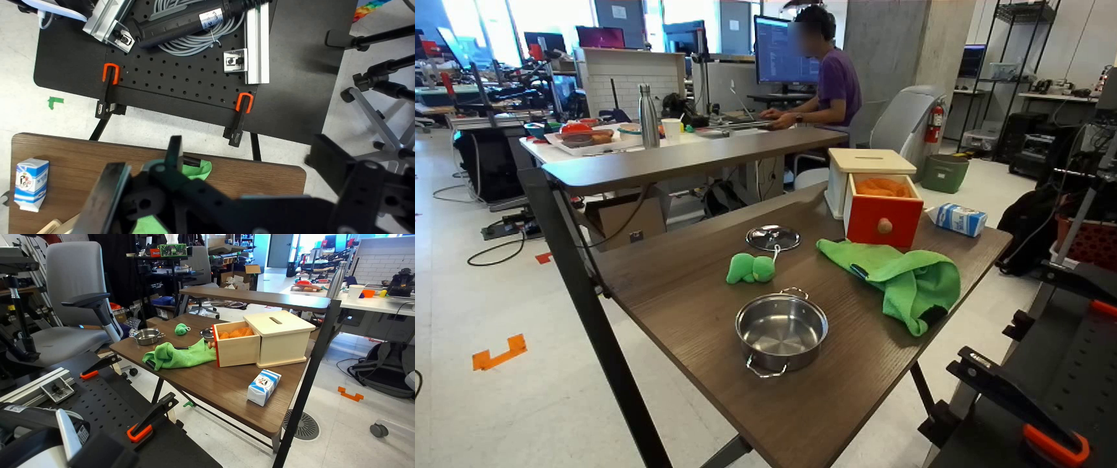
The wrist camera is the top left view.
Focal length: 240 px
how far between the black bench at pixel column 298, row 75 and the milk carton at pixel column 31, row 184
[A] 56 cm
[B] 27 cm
A
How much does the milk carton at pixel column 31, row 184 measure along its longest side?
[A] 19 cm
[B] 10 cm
B
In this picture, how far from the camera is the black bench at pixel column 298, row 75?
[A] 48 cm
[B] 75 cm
A
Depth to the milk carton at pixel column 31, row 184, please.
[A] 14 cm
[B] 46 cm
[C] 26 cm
B
